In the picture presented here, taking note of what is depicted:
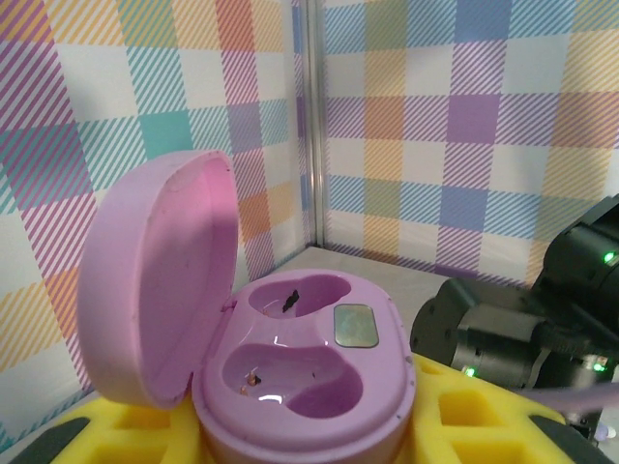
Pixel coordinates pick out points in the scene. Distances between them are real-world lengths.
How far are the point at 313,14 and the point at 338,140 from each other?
0.874 feet

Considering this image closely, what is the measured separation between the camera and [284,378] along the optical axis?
0.229 ft

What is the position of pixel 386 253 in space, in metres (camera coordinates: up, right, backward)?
(-0.049, 0.196, -0.906)

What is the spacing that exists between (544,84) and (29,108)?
74.9cm

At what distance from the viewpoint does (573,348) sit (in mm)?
214

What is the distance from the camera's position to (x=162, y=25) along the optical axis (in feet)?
1.762

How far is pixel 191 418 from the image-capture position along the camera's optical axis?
0.199 feet

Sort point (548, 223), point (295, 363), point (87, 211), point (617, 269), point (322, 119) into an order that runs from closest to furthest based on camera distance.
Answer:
1. point (295, 363)
2. point (617, 269)
3. point (87, 211)
4. point (548, 223)
5. point (322, 119)

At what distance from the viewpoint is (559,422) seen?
0.198 ft

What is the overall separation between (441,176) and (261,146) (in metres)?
0.371

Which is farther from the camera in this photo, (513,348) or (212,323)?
(513,348)

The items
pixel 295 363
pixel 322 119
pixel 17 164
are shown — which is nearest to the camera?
pixel 295 363

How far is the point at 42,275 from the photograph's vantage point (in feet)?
1.502

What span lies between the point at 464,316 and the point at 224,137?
55.9 cm

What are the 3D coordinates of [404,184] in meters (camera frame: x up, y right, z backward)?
(0.107, 0.219, -0.824)

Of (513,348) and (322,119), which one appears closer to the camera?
(513,348)

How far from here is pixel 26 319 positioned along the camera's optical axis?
0.450 metres

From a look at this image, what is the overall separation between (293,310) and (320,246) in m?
0.879

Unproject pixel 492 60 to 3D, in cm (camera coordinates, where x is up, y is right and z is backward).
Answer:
(30.3, 33.1, -65.9)

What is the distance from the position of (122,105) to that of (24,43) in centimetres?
12.1

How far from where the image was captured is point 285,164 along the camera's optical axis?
2.770ft

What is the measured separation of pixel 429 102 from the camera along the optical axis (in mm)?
740
